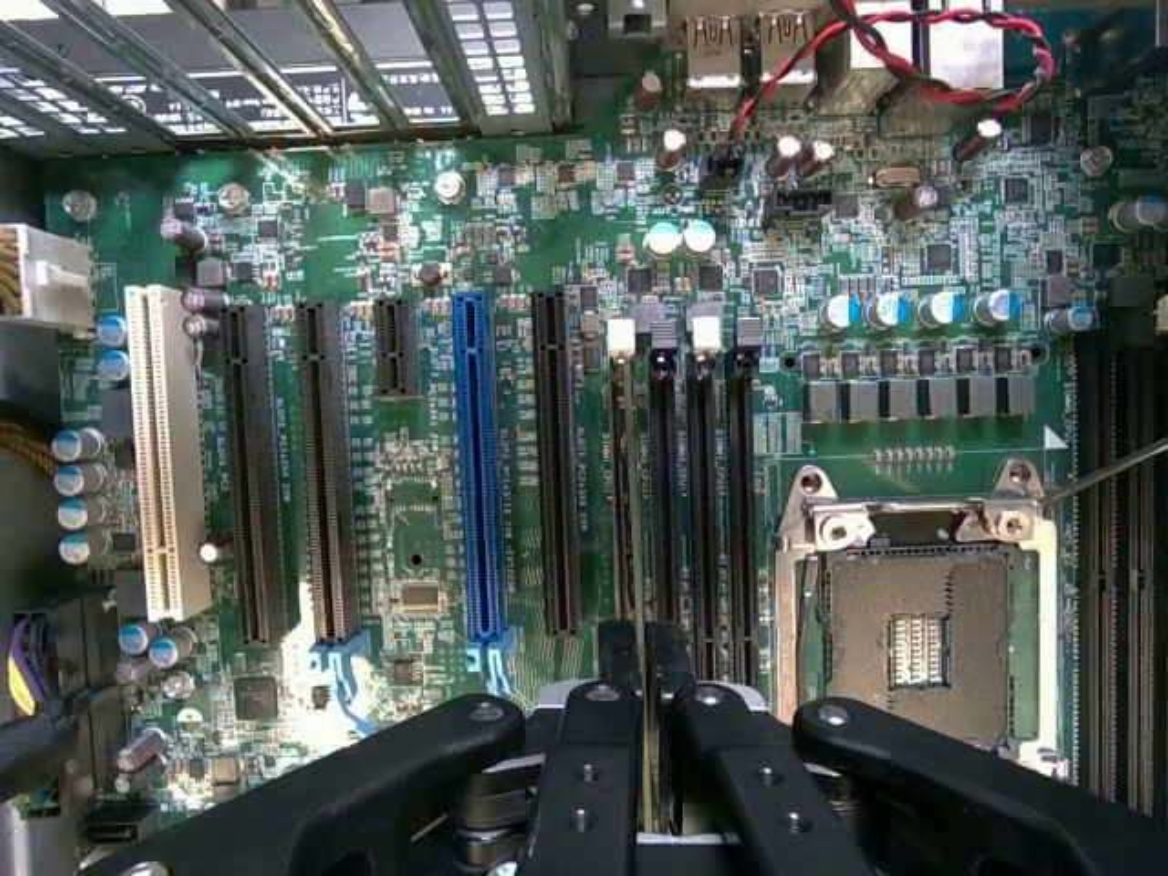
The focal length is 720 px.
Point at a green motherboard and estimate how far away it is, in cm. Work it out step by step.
Position in the image: (420, 531)
Endpoints: (181, 465), (1074, 420)
Span in the image = √((1074 − 181)² + (465 − 420)²) = 894 px
Physical span ≈ 23.9 cm
Depth = focal length × physical span ÷ span in the image = 720 × 23.9 ÷ 894 = 19.2 cm
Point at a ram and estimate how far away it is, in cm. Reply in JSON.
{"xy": [630, 531], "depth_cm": 19.1}
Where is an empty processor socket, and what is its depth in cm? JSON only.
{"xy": [913, 639], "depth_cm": 19.4}
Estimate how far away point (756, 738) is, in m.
0.099
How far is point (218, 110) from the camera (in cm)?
17.7
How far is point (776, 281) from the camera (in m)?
0.191
